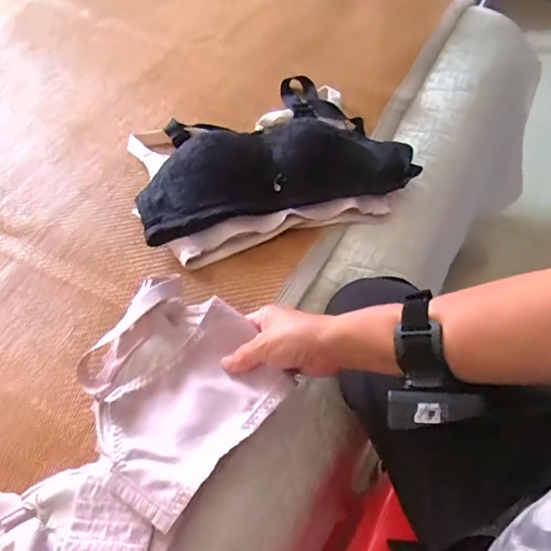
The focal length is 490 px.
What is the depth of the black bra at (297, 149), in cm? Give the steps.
Edges: (136, 207), (411, 146)
True size ~ 37.3 cm
Size in pixels = sqrt((411 - 136)**2 + (207 - 146)**2) = 282 px
Depth = focal length * true size / size in pixels = 490 * 37.3 / 282 = 64.8 cm
